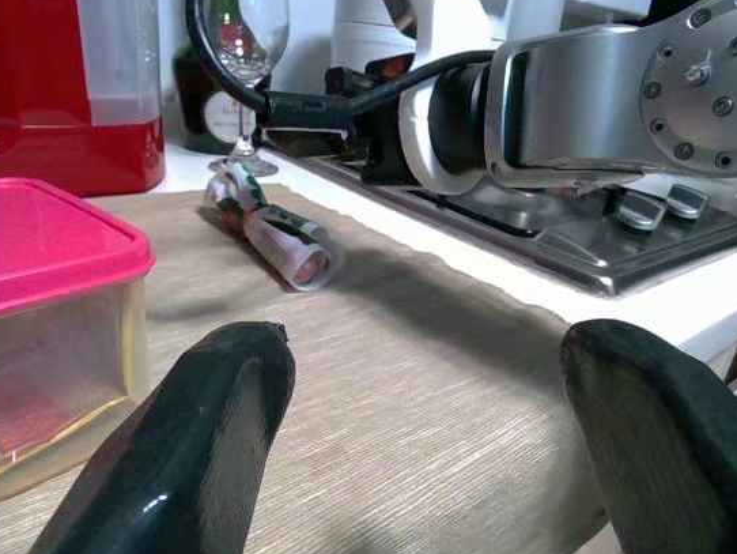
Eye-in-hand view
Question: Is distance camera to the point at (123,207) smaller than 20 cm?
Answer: no

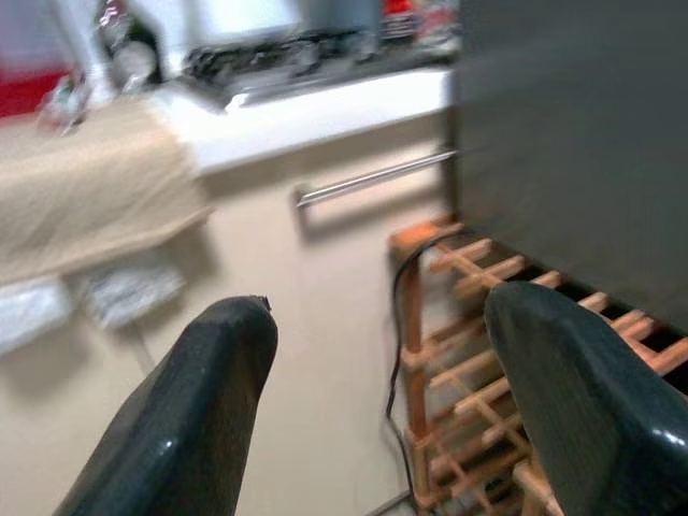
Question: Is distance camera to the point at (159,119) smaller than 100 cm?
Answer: yes

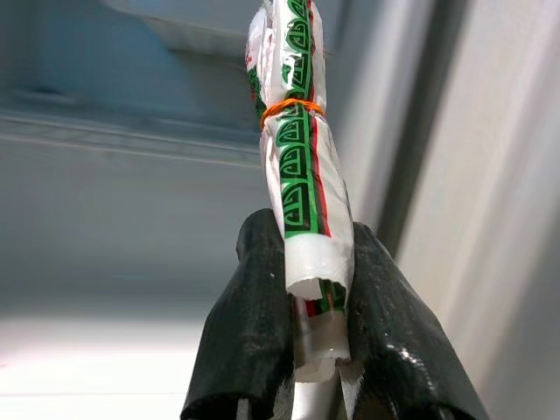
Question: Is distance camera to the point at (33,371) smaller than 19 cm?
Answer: no

